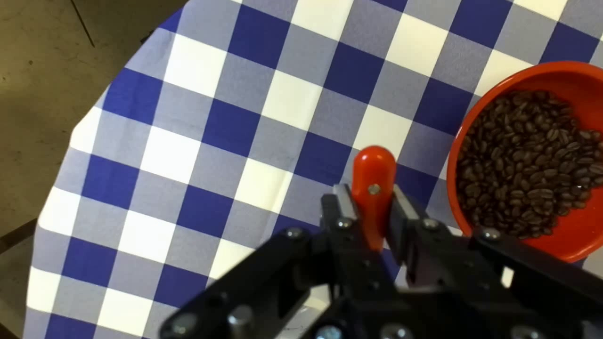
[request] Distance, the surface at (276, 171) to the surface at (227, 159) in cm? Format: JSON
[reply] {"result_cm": 5}
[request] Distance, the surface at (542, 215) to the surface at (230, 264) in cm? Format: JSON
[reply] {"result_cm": 29}
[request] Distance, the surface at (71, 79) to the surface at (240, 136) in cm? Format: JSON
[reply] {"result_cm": 95}
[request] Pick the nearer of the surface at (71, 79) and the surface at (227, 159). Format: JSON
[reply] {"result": "surface at (227, 159)"}
